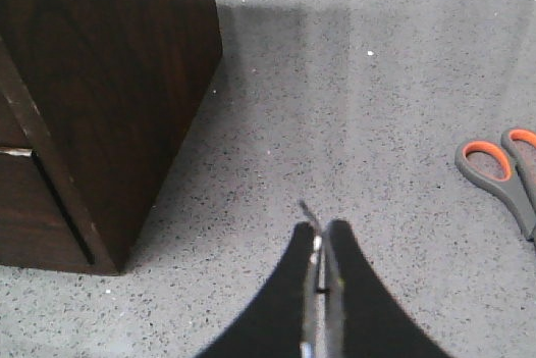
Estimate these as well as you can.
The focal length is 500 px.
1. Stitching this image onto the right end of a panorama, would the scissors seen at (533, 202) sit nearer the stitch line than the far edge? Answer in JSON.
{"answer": "no"}
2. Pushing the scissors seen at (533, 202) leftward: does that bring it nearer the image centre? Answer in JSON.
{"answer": "yes"}
